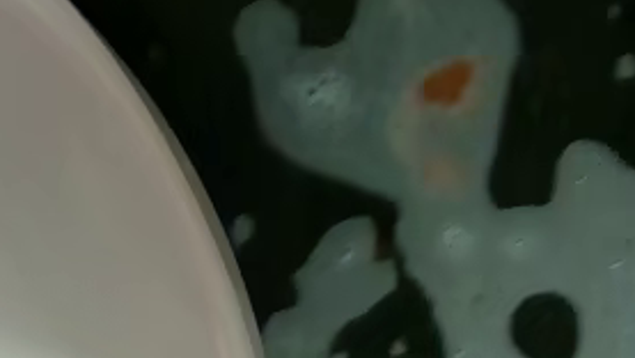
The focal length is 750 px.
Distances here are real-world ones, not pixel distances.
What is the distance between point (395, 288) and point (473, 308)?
0.66 inches

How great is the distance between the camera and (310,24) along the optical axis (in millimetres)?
150

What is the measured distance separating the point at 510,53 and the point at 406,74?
0.066 feet

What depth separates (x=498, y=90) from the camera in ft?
0.495

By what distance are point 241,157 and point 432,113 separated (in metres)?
0.039

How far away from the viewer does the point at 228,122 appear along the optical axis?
5.99 inches

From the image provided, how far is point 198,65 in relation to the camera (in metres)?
0.150

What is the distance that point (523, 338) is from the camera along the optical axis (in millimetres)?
157

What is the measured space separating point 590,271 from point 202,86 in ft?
0.287

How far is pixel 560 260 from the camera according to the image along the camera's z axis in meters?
0.155

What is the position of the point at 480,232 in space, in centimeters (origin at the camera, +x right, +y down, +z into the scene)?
(3.3, 1.1, 15.4)

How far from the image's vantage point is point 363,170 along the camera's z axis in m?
0.153

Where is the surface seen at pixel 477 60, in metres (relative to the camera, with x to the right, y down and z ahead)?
(0.031, -0.023, 0.150)

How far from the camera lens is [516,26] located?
150 mm

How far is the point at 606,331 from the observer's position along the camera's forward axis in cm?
15.6

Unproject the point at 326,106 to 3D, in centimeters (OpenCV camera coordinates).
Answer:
(0.2, -1.4, 15.2)
